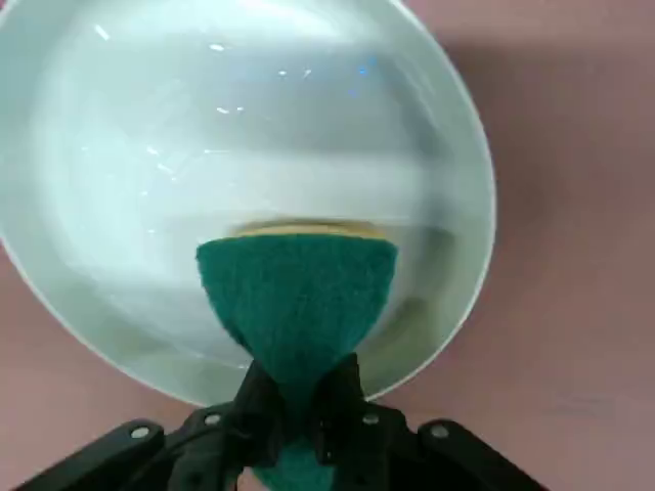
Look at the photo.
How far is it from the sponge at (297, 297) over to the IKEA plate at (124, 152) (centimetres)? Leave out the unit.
8.8
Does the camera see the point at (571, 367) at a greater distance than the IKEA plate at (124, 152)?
yes
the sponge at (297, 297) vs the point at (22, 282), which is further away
point at (22, 282)
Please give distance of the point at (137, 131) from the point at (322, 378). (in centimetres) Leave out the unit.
11.2
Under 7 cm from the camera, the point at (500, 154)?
no
